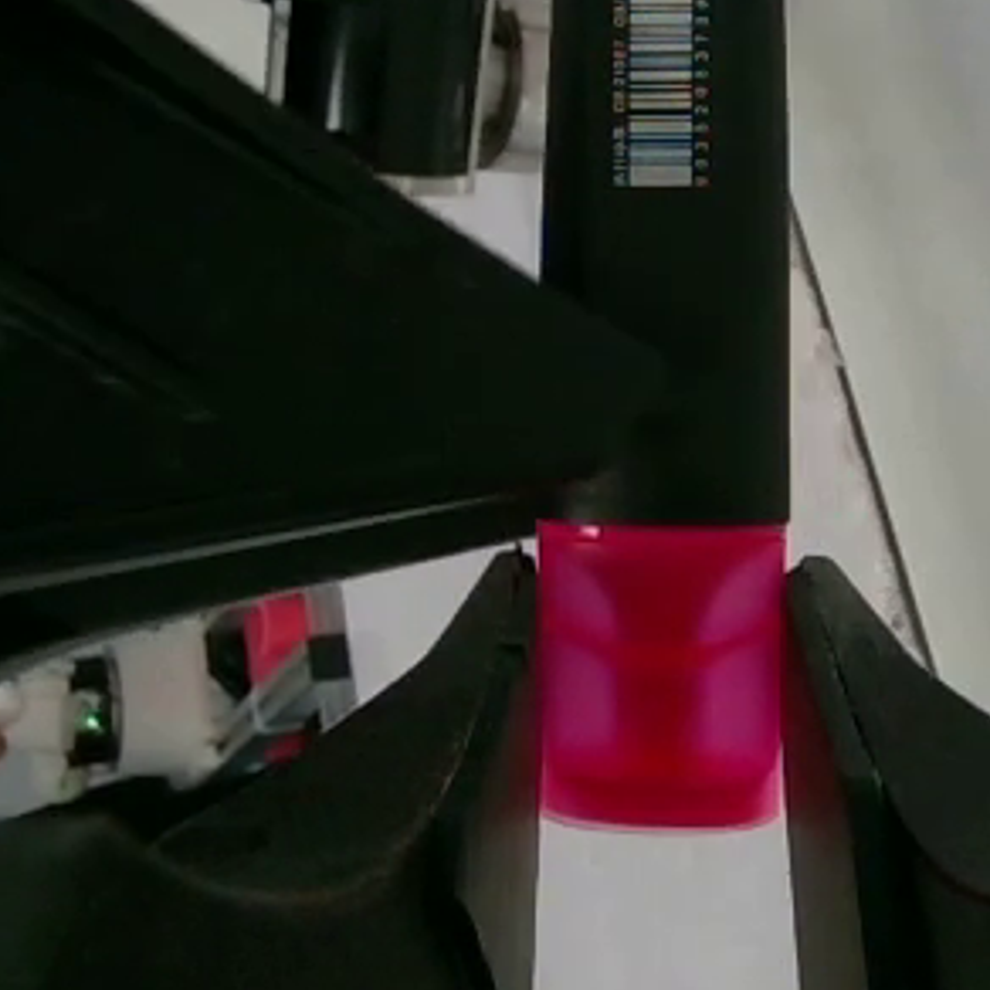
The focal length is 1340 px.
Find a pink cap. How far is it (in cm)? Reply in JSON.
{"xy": [659, 622], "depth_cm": 13.4}
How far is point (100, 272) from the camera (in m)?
0.108
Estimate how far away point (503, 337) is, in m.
0.114
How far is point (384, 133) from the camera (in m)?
0.430
